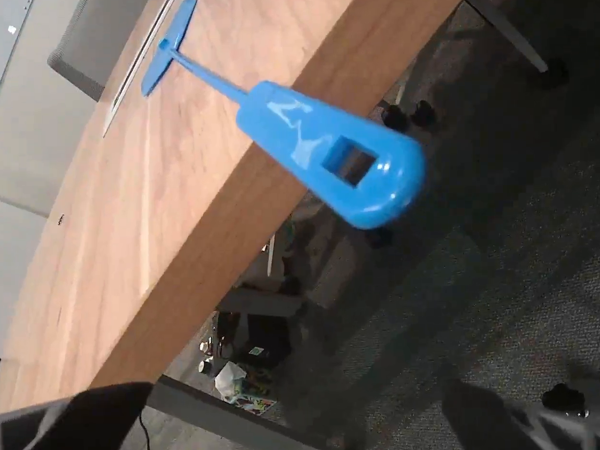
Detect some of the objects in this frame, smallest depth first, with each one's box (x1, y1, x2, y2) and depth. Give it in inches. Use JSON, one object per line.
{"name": "black caster wheel", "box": [531, 59, 569, 90], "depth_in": 36.7}
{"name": "black caster wheel", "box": [363, 226, 393, 250], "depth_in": 48.0}

